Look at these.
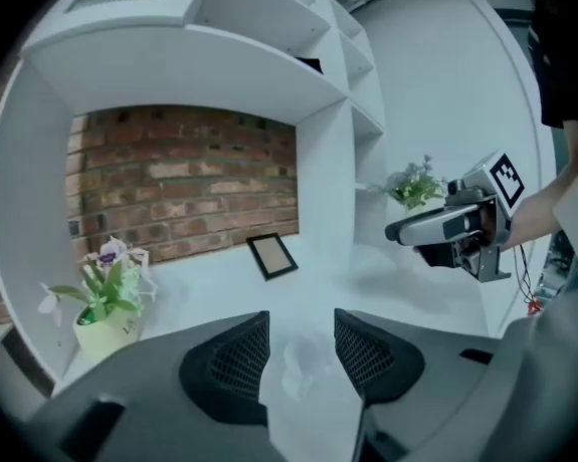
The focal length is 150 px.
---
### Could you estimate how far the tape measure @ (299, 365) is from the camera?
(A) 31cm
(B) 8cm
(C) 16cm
(C) 16cm

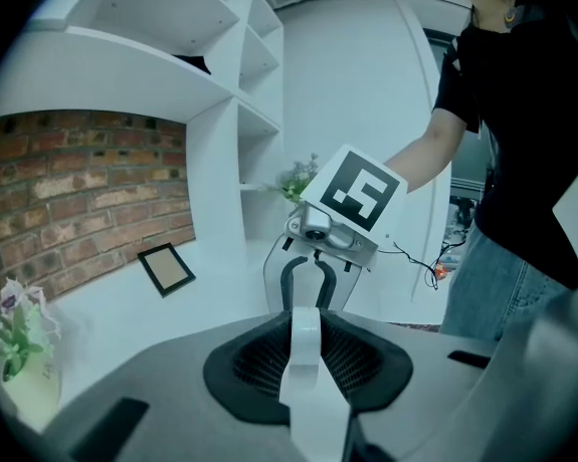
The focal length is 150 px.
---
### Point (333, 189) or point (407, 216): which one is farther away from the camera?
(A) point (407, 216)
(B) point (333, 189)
(A) point (407, 216)

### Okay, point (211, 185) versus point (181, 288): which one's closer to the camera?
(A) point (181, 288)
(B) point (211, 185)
(A) point (181, 288)

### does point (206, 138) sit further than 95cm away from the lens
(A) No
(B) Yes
(A) No

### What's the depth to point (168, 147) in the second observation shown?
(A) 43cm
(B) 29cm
(A) 43cm

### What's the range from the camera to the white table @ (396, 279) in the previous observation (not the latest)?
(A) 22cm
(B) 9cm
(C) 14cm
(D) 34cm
(D) 34cm

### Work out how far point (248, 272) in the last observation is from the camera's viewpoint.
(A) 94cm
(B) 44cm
(B) 44cm

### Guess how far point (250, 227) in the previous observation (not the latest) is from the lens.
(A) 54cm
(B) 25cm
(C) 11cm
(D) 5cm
(A) 54cm

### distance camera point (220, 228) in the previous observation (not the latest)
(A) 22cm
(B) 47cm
(B) 47cm

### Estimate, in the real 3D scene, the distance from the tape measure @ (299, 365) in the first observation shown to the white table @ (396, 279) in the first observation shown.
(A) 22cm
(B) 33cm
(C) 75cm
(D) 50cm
(B) 33cm

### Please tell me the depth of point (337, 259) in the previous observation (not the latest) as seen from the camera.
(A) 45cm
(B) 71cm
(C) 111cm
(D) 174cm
(A) 45cm

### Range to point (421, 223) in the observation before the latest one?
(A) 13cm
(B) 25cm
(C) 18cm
(A) 13cm

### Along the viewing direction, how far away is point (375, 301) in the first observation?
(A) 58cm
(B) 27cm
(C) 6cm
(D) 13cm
(B) 27cm

